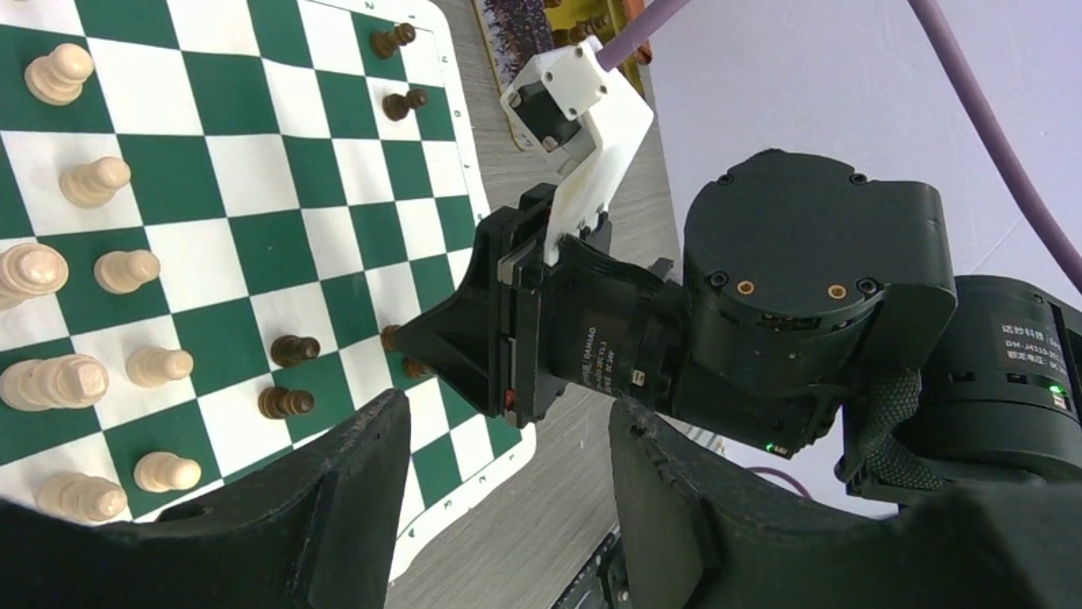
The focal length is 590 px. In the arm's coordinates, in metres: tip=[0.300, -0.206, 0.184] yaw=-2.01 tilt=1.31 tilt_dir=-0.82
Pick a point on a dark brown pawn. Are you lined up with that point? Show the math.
Dark brown pawn: pixel (282, 402)
Spot straight below the gripper: (182, 428)
Error right in the picture ≈ 0.037 m
Error up in the picture ≈ 0.014 m
Picture right, in the arm's axes = (cos(yaw), sin(yaw)) = (cos(-2.01), sin(-2.01)) = (-0.425, -0.905)
Picture up, in the arm's axes = (-sin(yaw), cos(yaw)) = (0.905, -0.425)
Move = error right × picture right + error up × picture up = 0.037 × (-0.425, -0.905) + 0.014 × (0.905, -0.425) = (-0.003, -0.039) m
New position = tip + move = (0.300, -0.206) + (-0.003, -0.039) = (0.297, -0.245) m
Distance to move = √((-0.003)² + (-0.039)²) = 0.039 m
Lined up (within 0.02 m)? 0.039 ≥ 0.02, so no
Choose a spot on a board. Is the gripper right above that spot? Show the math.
Board: pixel (302, 205)
Spot straight below the gripper: (182, 428)
Error right in the picture ≈ 0.043 m
Error up in the picture ≈ 0.116 m
Picture right, in the arm's axes = (cos(yaw), sin(yaw)) = (cos(-2.01), sin(-2.01)) = (-0.425, -0.905)
Picture up, in the arm's axes = (-sin(yaw), cos(yaw)) = (0.905, -0.425)
Move = error right × picture right + error up × picture up = 0.043 × (-0.425, -0.905) + 0.116 × (0.905, -0.425) = (0.087, -0.088) m
New position = tip + move = (0.300, -0.206) + (0.087, -0.088) = (0.387, -0.294) m
Distance to move = √(0.087² + (-0.088)²) = 0.124 m
Lined up (within 0.02 m)? 0.124 ≥ 0.02, so no
